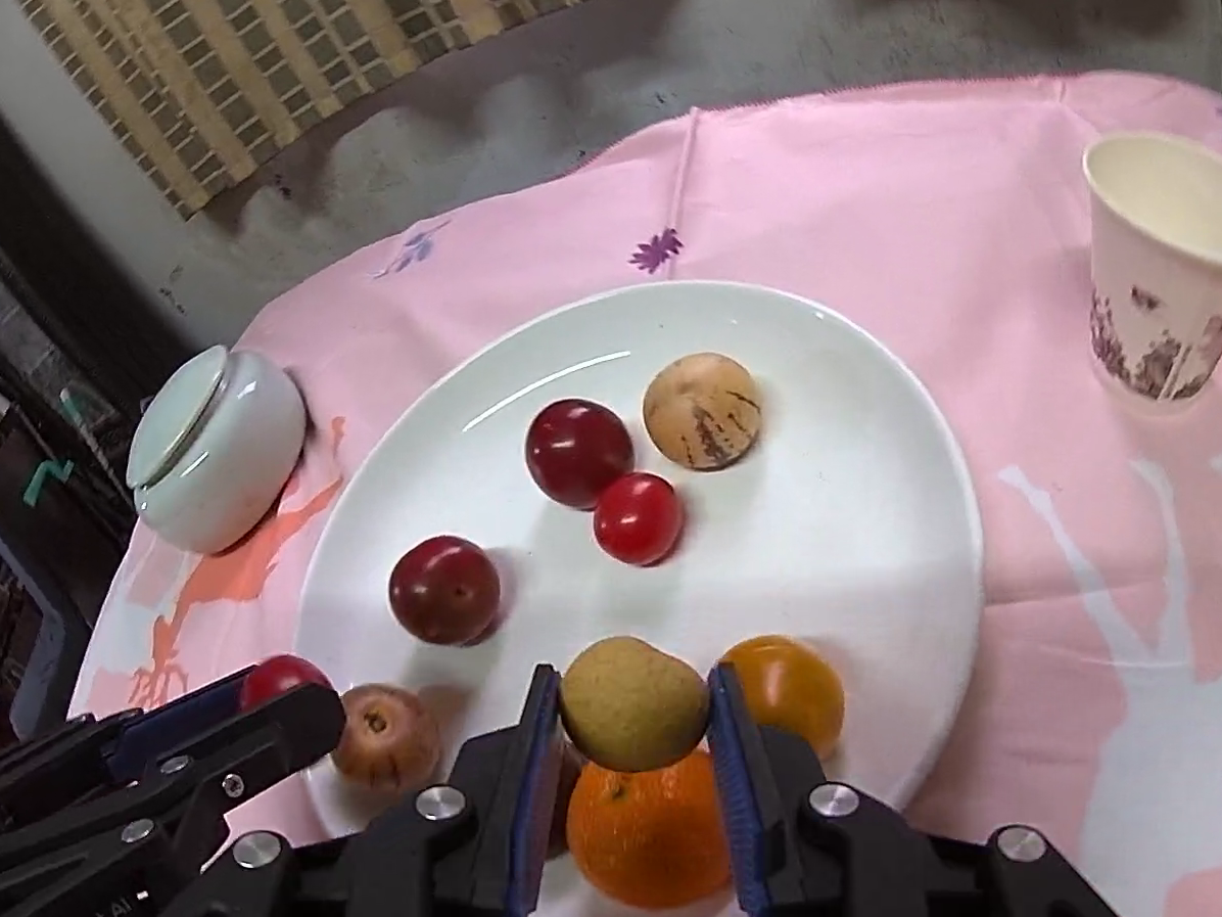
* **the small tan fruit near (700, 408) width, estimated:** 41 mm
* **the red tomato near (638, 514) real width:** 29 mm
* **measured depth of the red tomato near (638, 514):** 205 mm
